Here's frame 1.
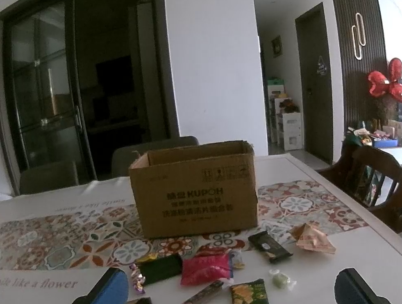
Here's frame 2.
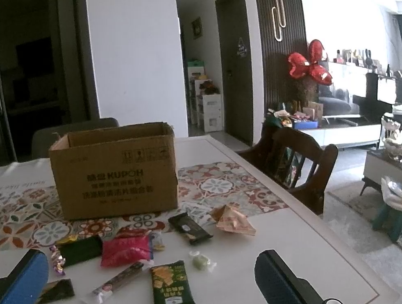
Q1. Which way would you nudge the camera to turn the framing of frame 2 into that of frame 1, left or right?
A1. Left.

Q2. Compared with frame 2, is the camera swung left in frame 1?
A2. Yes.

